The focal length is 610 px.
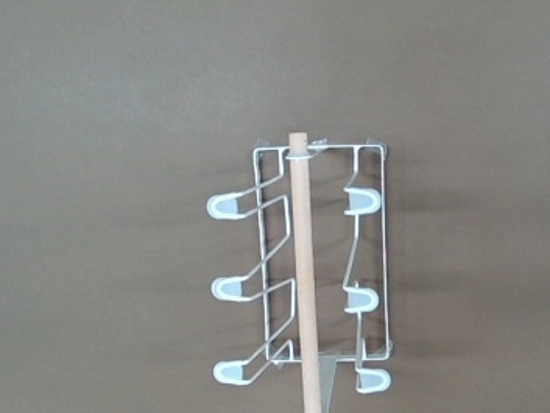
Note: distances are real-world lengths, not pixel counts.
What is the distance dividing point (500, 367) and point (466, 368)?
0.037 metres

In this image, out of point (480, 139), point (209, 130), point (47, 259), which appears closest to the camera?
point (480, 139)

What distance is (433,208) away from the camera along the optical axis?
613 mm

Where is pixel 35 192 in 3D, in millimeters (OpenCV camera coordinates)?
(-250, -13, 682)

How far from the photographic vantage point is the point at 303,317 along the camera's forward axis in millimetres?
467

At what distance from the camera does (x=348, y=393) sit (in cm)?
65.3

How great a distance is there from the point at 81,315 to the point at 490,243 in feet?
1.476

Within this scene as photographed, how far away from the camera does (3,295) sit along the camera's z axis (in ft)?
2.309

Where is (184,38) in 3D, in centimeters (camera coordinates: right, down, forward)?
(-8.8, -16.8, 63.6)

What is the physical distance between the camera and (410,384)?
639mm

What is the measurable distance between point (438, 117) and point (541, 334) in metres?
0.257

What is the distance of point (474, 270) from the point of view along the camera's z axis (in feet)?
2.012

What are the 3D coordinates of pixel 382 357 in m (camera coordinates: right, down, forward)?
(0.115, 0.163, 0.632)

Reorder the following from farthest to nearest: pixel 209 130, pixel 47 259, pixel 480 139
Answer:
pixel 47 259 → pixel 209 130 → pixel 480 139

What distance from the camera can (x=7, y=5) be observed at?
0.662m

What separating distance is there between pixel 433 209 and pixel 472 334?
14.3 cm

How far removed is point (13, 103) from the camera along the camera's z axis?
0.674 meters

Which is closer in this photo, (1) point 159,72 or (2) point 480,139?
(2) point 480,139

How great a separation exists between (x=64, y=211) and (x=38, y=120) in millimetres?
96

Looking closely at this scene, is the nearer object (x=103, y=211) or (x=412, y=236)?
(x=412, y=236)

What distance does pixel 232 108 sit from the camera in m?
0.636

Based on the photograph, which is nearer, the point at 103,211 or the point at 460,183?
the point at 460,183

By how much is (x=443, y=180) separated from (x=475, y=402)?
24.9 centimetres
